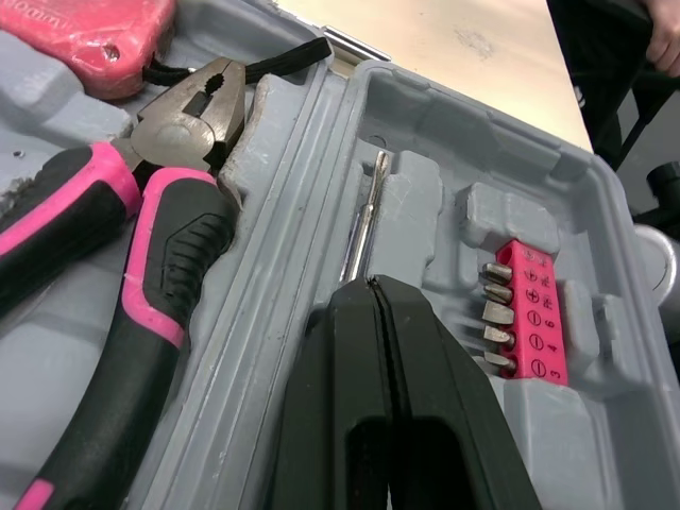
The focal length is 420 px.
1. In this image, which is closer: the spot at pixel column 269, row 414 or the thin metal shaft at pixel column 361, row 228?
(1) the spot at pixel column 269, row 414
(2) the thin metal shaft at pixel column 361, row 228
1
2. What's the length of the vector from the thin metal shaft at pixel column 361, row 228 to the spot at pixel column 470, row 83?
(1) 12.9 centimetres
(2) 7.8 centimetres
1
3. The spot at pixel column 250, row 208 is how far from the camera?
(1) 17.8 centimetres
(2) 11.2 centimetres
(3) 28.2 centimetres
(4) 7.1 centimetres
2
